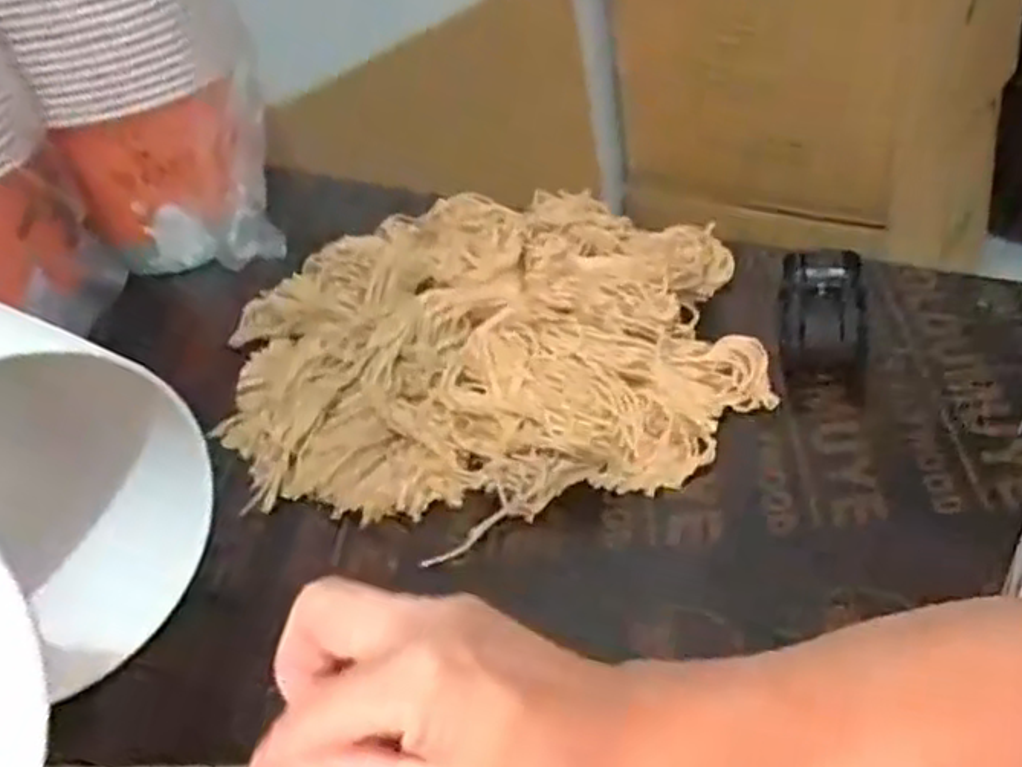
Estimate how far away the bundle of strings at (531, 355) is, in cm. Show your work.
Opposite edges: (214, 436), (733, 268)
Actual span: about 33.1 cm
Apparent span = sqrt((733 - 214)^2 + (436 - 268)^2) = 546 px
Focal length: about 970 px
Distance = focal length * actual span / apparent span = 970 * 33.1 / 546 = 58.8 cm
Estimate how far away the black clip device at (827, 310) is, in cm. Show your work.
Opposite edges: (824, 249), (824, 371)
Actual span: about 7.7 cm
Apparent span = 371 - 249 = 122 px
Distance = focal length * actual span / apparent span = 970 * 7.7 / 122 = 61.2 cm
